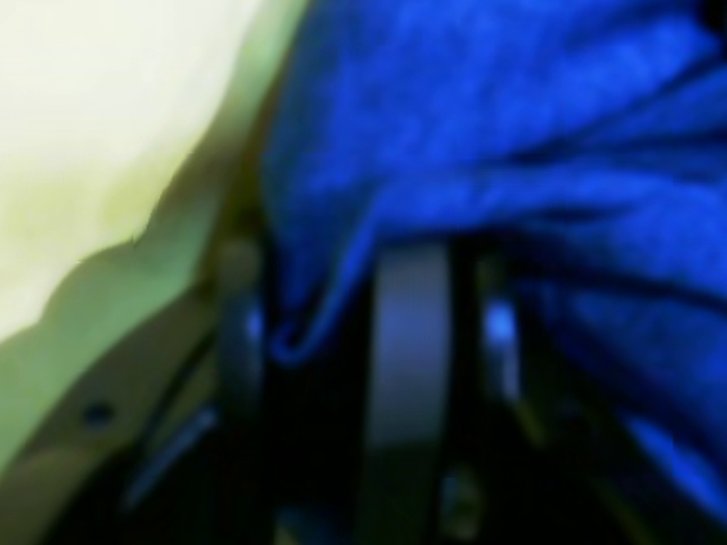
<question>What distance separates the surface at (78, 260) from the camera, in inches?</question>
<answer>About 4.1 in.</answer>
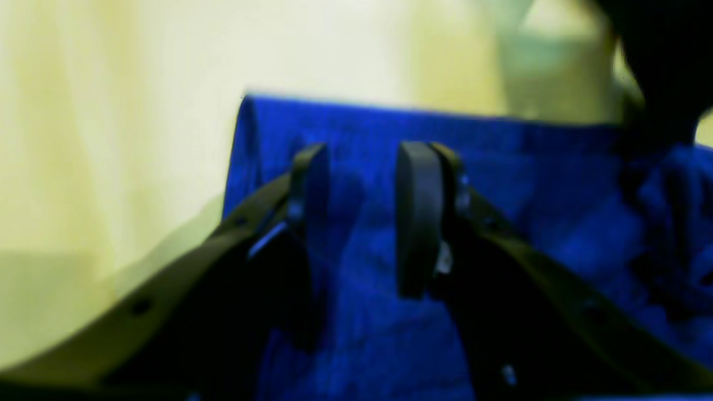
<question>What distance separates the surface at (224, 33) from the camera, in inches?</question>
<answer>About 5.2 in.</answer>
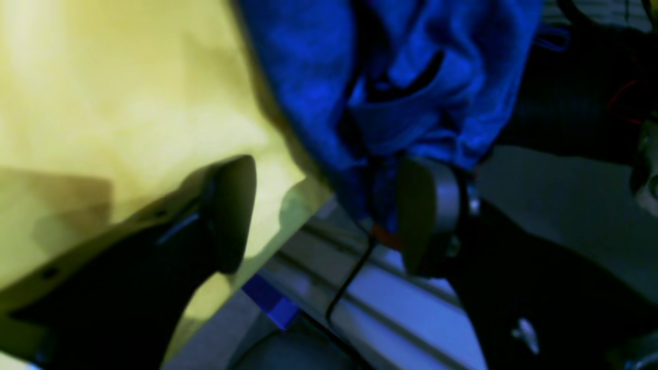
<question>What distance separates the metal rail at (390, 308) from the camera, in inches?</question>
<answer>About 6.2 in.</answer>
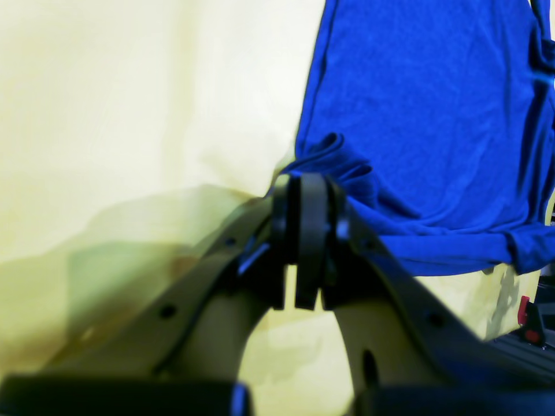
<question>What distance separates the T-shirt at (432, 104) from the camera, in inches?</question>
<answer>About 9.5 in.</answer>
